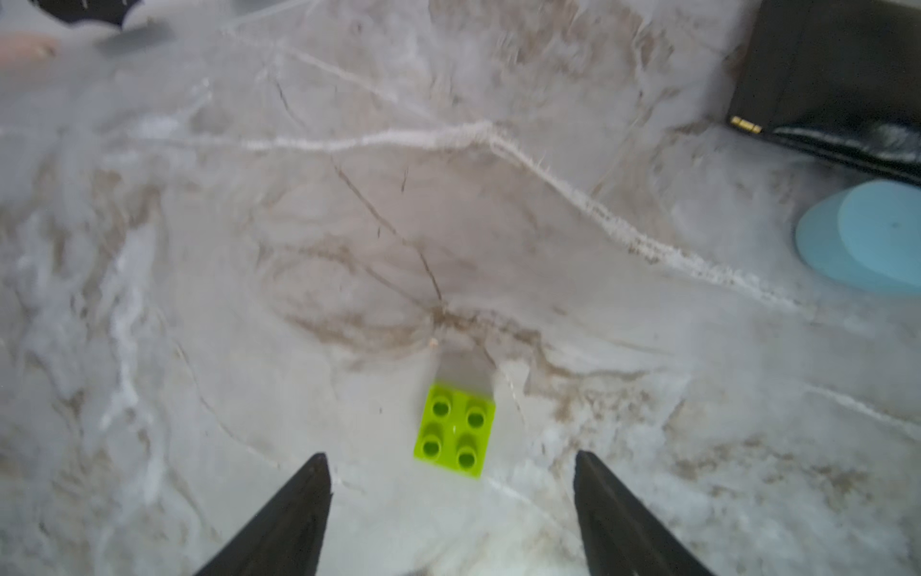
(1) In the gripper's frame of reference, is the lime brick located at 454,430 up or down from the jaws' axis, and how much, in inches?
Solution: The gripper's vertical error to the lime brick located at 454,430, expressed in its own frame, is 1.2 inches down.
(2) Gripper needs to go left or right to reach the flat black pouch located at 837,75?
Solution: Going by the photo, right.
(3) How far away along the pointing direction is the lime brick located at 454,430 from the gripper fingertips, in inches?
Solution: About 1.6 inches, forward only.
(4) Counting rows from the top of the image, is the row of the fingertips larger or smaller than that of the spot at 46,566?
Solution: The row number is smaller for the fingertips.
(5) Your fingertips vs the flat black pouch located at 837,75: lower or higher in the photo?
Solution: In the photo, the fingertips appear lower than the flat black pouch located at 837,75.
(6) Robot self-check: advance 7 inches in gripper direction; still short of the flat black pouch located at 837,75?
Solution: No.
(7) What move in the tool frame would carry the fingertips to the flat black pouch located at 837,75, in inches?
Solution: Move 7.1 inches to the right, 4.0 inches up and 4.6 inches forward.
